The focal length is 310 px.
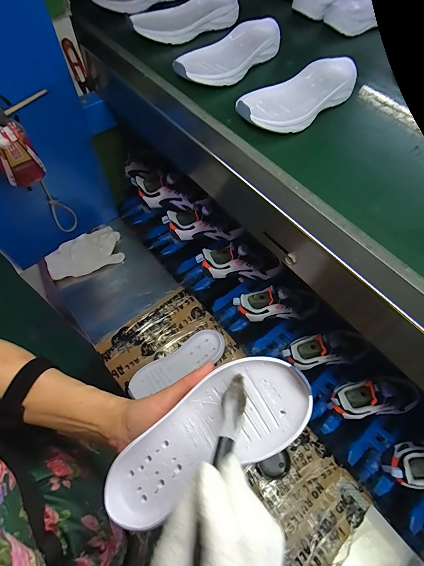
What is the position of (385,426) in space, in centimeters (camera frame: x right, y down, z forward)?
(36.4, 30.2, 64.2)

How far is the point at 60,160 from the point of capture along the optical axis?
28.44 inches

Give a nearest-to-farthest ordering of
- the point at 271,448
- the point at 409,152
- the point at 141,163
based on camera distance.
the point at 271,448 → the point at 409,152 → the point at 141,163

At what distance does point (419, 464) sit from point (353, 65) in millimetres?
683

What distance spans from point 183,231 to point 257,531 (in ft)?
2.194

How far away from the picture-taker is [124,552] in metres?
0.354

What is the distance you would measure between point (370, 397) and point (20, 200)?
2.684ft

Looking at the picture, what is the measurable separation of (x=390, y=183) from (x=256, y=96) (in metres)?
0.228

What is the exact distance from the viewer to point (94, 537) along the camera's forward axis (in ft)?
1.021

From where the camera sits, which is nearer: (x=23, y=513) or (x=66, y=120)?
(x=23, y=513)

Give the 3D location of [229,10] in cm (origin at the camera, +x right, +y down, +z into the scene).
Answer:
(3.1, -50.0, 56.2)

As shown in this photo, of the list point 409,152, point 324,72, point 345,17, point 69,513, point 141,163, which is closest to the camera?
point 69,513

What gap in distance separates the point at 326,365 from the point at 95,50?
765mm

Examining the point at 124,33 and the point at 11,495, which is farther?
the point at 124,33

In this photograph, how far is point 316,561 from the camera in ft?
1.650

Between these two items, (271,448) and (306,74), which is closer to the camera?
(271,448)

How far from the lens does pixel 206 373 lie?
30.1cm

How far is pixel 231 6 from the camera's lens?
560mm

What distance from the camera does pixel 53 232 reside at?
0.736m

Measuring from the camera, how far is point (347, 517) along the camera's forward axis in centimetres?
53.4

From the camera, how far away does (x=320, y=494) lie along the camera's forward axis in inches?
21.61

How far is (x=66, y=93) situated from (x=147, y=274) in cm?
40.0

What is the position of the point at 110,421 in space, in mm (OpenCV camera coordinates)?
(-104, 141, 313)
